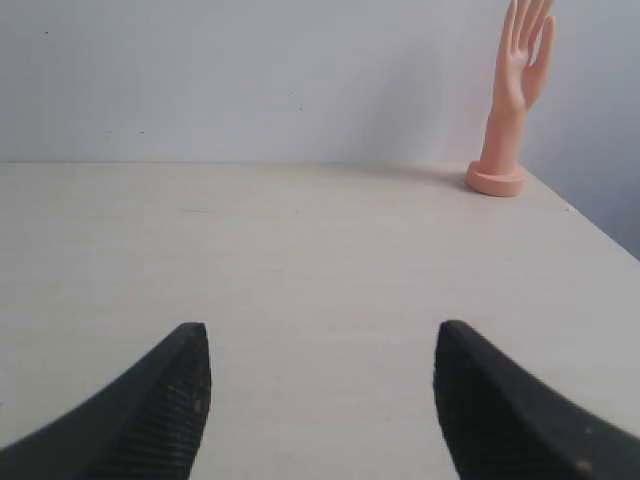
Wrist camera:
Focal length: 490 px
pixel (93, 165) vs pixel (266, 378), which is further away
Pixel (93, 165).

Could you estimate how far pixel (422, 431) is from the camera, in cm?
~32.3 cm.

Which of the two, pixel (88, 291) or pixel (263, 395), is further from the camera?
Pixel (88, 291).

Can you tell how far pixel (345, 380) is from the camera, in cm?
~35.8 cm.

